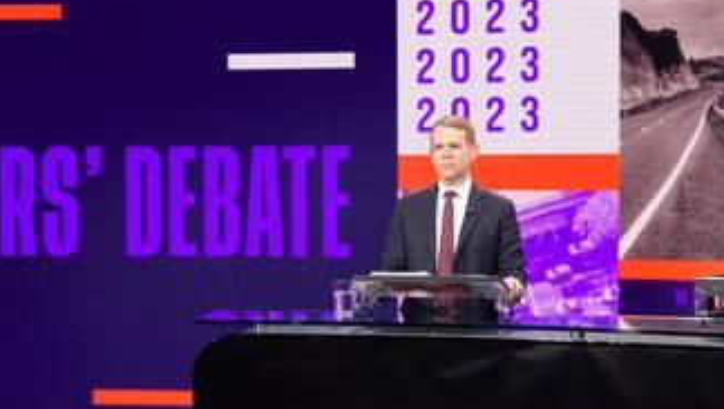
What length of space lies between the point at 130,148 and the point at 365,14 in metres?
1.24

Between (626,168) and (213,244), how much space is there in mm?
1882

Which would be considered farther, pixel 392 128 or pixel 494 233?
pixel 392 128

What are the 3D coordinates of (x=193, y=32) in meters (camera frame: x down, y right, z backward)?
(-0.78, -0.77, -6.41)

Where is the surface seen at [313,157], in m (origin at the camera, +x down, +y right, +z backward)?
(-0.21, -0.22, -6.35)

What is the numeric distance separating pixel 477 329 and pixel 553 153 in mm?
2233

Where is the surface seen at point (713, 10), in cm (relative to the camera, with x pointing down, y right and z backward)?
(-82, 148, -596)

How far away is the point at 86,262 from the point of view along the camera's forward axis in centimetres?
647

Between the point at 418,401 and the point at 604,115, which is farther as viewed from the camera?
the point at 604,115

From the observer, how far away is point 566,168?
608 cm

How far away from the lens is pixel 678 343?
3745 mm

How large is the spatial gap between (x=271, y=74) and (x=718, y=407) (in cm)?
324

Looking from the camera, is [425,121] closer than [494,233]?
No

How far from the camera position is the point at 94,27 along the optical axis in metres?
6.45

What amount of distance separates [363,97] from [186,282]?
1171mm

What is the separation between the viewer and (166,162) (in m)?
6.43

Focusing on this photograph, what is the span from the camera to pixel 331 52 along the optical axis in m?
6.33

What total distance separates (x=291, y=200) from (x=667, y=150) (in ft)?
5.48

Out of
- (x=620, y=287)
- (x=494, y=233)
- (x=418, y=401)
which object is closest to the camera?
(x=418, y=401)

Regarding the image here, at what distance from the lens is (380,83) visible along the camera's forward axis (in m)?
6.28

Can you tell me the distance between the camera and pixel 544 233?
610 cm

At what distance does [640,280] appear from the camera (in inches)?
237

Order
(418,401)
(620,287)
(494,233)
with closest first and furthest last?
(418,401), (494,233), (620,287)
